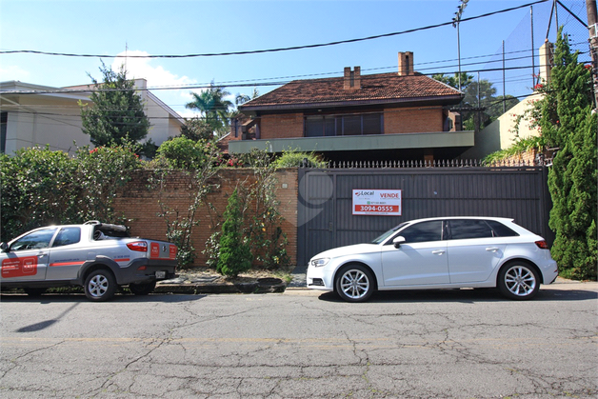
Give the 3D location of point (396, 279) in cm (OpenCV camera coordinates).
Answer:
(180, 147, 714)

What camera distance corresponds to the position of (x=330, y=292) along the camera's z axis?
8.35 metres

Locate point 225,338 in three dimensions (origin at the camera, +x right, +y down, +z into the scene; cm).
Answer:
(-96, 181, 505)

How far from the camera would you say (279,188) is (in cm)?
1157

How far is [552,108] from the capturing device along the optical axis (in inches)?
408

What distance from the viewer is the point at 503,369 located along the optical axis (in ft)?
12.9

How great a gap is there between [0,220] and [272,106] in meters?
13.5

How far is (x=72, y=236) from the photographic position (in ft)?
27.1

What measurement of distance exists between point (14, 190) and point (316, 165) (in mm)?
9186

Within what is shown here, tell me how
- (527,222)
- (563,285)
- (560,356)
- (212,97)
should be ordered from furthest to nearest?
1. (212,97)
2. (527,222)
3. (563,285)
4. (560,356)

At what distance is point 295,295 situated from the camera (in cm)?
824

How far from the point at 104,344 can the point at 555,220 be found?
1019cm

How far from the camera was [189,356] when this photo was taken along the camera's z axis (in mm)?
4430

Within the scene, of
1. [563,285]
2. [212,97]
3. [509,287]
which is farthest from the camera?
[212,97]

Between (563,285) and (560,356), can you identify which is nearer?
(560,356)

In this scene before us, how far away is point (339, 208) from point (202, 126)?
23130mm

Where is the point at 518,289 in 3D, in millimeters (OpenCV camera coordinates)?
(3973, 1620, 7016)

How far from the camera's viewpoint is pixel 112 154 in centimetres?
1166

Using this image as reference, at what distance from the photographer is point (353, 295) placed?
7.20 meters

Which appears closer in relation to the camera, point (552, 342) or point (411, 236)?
point (552, 342)

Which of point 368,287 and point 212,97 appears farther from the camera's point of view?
point 212,97

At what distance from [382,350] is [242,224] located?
6864 millimetres

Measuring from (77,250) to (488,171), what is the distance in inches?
412
